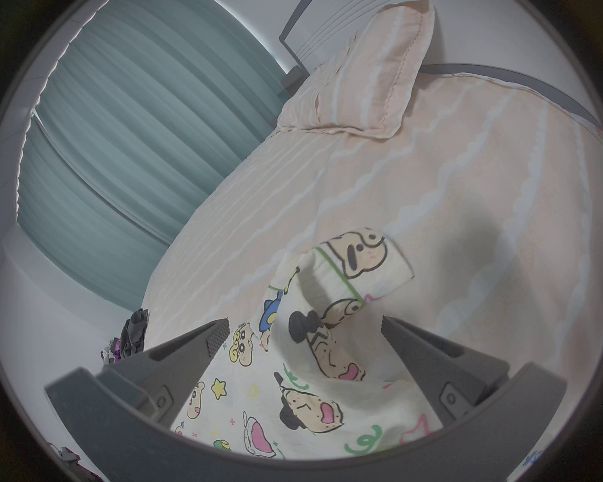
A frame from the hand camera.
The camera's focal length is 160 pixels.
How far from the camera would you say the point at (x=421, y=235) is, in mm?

~108 mm

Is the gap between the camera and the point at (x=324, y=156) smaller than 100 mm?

Nope

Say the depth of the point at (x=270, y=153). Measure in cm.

~53.6 cm

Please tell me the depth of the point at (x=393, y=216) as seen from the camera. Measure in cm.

~13.1 cm

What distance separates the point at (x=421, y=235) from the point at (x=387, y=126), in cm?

~20.6 cm

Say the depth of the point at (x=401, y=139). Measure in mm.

~180 mm

